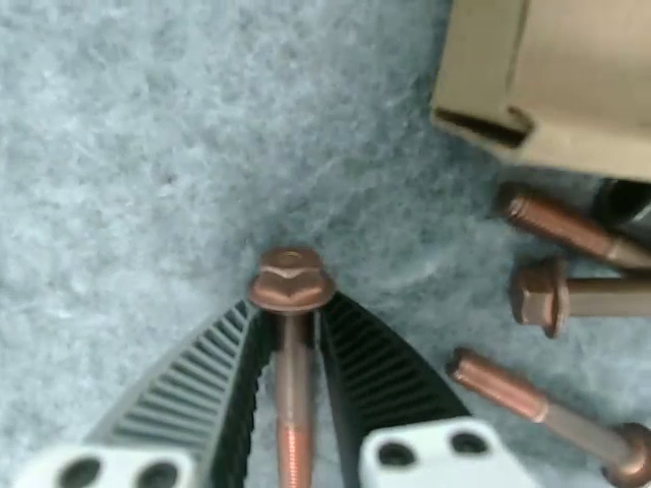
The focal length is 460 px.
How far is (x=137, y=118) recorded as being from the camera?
102 millimetres

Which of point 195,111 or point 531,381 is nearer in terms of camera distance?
point 195,111

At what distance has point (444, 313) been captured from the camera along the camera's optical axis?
0.119 m

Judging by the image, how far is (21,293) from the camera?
11.2 cm

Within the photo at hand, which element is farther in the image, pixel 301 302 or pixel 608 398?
pixel 608 398

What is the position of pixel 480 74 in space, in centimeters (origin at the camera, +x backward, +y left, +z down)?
(-8.1, -2.7, -3.0)

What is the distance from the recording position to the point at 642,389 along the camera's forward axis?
0.131m

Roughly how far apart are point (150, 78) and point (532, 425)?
13.4 centimetres

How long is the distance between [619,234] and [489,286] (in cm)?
3.2

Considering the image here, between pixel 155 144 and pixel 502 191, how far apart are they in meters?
0.082

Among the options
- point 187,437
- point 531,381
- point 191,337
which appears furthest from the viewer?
point 531,381

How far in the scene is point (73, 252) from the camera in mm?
109

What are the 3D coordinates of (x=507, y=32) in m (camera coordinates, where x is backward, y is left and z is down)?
(-0.073, -0.029, -0.034)

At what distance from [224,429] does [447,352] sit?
2.57 inches

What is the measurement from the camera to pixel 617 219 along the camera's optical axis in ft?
0.355

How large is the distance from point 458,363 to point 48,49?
12.1cm

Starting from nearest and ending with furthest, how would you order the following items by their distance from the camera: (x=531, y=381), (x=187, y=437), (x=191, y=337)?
(x=187, y=437)
(x=191, y=337)
(x=531, y=381)

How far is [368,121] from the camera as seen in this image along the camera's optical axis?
0.105 meters

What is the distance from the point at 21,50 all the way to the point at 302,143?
6.2 cm

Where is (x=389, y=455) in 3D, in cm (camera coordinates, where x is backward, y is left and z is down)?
(-7.4, -1.0, 3.4)

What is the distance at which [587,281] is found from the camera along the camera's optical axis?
0.110 m

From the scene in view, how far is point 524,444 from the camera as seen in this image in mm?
133
